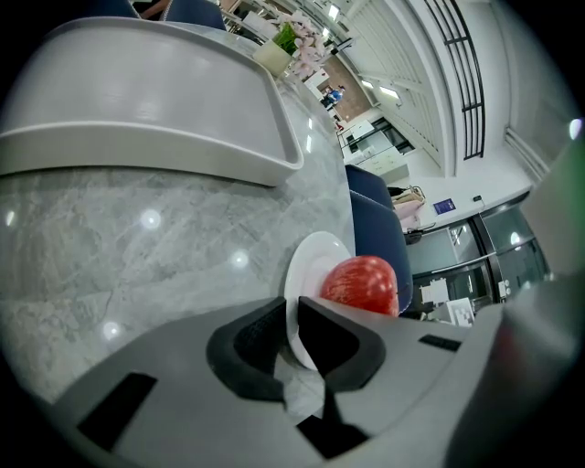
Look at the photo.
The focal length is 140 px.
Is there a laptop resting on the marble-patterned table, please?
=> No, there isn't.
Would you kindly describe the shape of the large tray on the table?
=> The tray is rectangular with rounded corners and raised edges.
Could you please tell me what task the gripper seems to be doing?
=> Handling a plate with fruit
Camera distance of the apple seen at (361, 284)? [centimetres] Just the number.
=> 11.6
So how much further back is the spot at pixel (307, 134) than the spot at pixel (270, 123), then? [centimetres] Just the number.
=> 11.6
